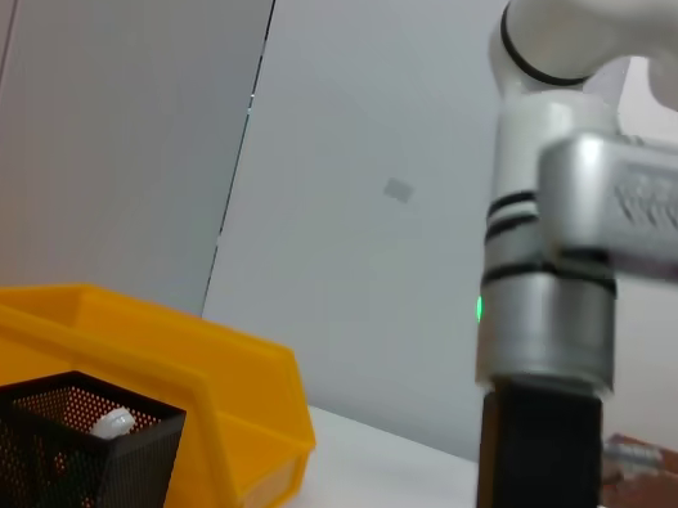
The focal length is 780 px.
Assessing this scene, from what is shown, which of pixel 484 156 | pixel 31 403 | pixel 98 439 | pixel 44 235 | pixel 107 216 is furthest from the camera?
pixel 484 156

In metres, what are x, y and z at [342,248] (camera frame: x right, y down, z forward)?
(0.005, -0.006, 0.917)

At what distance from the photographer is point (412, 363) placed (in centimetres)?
89.9

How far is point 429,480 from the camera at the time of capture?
0.74m

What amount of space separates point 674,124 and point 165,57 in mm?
2179

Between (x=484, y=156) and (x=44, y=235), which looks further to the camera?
(x=484, y=156)

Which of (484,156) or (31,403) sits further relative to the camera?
(484,156)

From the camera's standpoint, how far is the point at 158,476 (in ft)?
1.27

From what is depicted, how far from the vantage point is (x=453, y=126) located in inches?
34.92

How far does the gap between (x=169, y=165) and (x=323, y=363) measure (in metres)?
0.30

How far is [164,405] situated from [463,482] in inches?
17.12

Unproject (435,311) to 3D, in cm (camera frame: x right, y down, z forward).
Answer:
(10.9, 6.6, 89.4)

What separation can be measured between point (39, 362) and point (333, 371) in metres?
0.49

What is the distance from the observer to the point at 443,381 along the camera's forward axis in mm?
892

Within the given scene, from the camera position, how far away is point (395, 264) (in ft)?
2.96

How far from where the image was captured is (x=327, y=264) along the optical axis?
92.1cm

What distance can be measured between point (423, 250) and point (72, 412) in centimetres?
54.2

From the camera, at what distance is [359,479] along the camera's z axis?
0.69 m

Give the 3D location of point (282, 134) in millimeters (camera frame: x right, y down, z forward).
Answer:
(-67, -143, 932)

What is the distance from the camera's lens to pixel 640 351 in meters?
2.73

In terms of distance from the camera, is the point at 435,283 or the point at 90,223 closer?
the point at 90,223

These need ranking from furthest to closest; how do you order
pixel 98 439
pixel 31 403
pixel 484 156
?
pixel 484 156 > pixel 31 403 > pixel 98 439

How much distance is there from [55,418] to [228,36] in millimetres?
543
